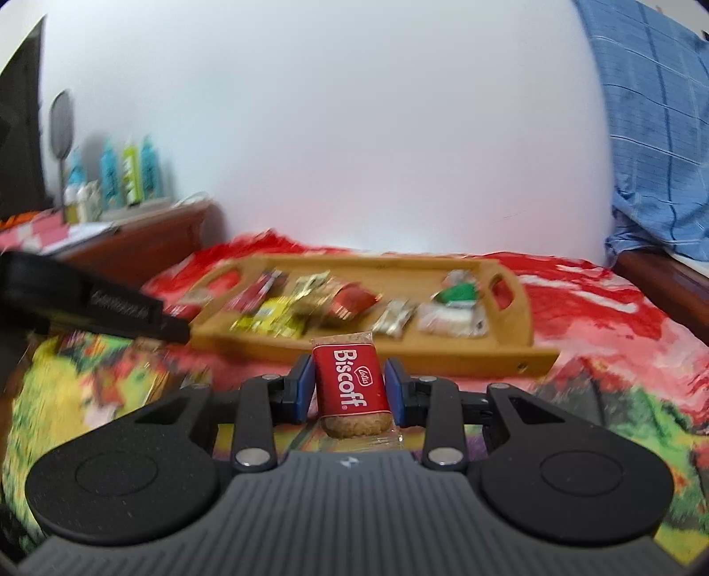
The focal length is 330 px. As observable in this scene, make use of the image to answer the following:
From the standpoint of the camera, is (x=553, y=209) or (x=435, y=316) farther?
(x=553, y=209)

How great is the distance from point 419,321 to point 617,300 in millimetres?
330

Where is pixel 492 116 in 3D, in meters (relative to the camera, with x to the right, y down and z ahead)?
(0.285, -0.342, 0.569)

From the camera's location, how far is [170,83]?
27.14 inches

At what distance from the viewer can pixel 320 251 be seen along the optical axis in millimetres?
657

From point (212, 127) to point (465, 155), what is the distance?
61.0 centimetres

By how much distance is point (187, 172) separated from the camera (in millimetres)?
776

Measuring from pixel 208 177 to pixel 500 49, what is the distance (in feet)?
2.494

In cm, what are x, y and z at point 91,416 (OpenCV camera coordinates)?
(-22.5, 11.4, 20.1)

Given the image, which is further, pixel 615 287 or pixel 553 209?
pixel 553 209

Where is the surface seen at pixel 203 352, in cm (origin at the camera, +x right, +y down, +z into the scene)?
(-14.1, 6.5, 28.4)

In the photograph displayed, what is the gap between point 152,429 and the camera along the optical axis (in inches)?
2.30

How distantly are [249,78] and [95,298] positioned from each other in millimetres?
760

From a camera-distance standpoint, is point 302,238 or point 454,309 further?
point 302,238

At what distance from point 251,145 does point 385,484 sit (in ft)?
2.614

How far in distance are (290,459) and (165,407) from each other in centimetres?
4.2

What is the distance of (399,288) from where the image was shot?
40.6 centimetres

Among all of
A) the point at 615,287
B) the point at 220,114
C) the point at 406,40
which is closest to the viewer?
the point at 615,287

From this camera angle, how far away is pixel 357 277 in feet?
1.486

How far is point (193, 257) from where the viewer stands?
0.669 meters

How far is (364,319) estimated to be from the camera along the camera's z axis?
32.9 centimetres

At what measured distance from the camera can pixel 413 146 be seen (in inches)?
24.97

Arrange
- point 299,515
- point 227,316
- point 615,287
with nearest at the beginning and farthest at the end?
point 299,515 → point 227,316 → point 615,287
